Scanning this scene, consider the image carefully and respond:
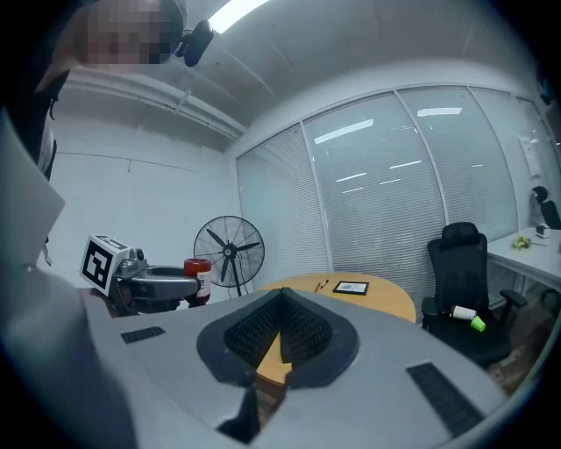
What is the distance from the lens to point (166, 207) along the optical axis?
1.156 m

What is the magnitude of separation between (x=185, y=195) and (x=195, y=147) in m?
0.782

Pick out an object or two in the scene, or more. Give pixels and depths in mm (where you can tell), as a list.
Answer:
- pens [324,284]: 876 mm
- fan [228,248]: 1308 mm
- black chair [462,281]

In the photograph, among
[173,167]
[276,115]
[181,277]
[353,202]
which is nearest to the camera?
[181,277]

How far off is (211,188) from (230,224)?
692 millimetres

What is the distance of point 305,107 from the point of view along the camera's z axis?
124.5cm

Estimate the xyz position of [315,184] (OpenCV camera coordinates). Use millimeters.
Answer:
(323, -382, 1242)

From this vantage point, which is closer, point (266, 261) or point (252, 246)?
point (252, 246)

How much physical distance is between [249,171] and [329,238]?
1306mm

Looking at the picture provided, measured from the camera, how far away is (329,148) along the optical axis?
1.155m

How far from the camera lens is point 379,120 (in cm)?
87.6

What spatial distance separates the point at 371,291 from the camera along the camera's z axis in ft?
2.068

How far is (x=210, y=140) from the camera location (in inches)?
69.37

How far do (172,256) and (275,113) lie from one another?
82.52 inches

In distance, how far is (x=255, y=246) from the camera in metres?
1.409

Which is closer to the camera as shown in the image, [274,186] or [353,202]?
[353,202]

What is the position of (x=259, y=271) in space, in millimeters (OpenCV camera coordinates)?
(-279, 605, 1616)

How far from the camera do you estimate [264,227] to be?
156.3cm
